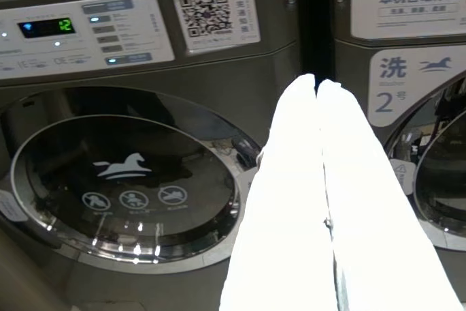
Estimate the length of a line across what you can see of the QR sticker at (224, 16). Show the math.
Actual size ≈ 9.9 cm
Opposite edges: (180, 23), (255, 12)
Apparent size = √((255 - 180)² + (23 - 12)²) = 76 px
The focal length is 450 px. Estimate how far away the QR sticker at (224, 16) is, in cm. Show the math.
Distance from the camera = focal length · actual size / apparent size = 450 · 9.9 / 76 = 58.6 cm
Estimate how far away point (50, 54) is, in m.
0.60
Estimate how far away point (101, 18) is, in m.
0.57
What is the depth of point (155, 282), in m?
1.07
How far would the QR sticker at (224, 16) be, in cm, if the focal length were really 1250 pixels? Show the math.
Distance from the camera = focal length · actual size / apparent size = 1250 · 9.9 / 76 = 162.8 cm
